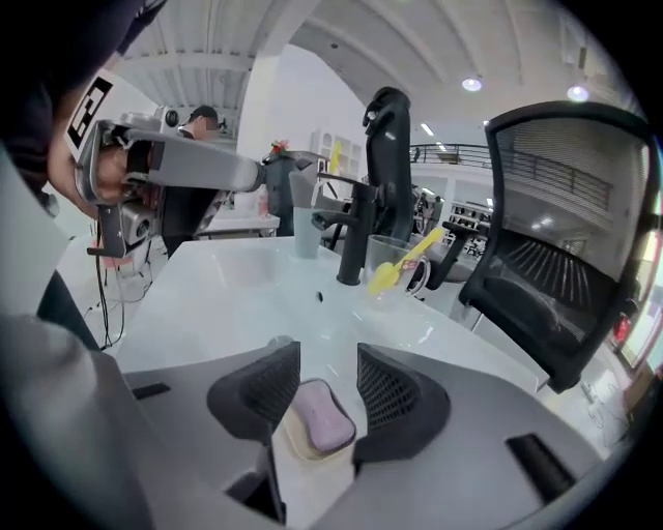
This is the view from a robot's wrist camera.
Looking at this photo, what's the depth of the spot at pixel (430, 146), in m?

4.364 metres

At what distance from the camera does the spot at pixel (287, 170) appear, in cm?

118.3 centimetres

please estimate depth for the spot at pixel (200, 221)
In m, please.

0.118 metres

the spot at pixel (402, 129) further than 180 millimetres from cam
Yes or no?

Yes

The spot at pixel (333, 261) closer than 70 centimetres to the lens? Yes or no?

Yes

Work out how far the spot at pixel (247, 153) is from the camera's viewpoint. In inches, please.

48.7 inches

